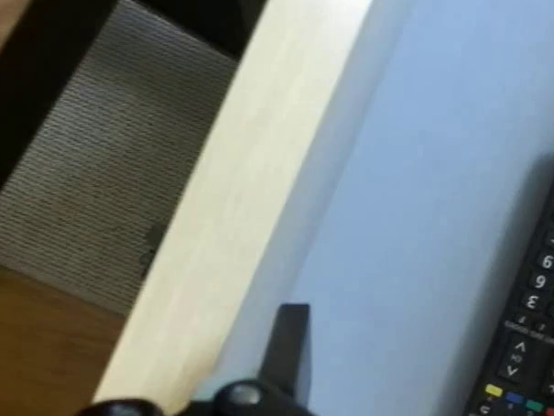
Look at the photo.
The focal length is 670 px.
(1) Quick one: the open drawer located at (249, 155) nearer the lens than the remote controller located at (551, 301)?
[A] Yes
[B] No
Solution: A
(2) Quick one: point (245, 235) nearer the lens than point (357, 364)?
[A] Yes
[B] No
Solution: A
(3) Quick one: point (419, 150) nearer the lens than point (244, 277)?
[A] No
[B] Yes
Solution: A
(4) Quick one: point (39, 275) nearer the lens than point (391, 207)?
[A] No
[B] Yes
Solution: A
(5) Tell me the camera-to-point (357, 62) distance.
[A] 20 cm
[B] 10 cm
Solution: A
